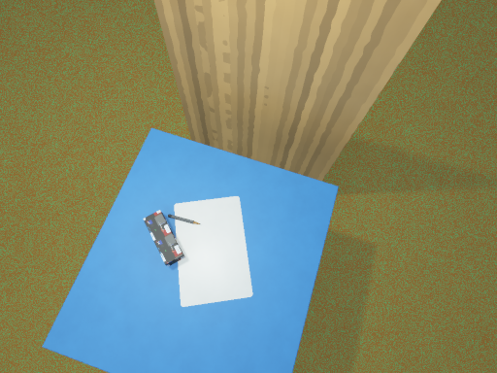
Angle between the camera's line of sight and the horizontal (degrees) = 69
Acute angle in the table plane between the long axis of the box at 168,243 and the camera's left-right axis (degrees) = 60
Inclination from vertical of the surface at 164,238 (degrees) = 90
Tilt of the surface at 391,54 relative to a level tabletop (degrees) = 90
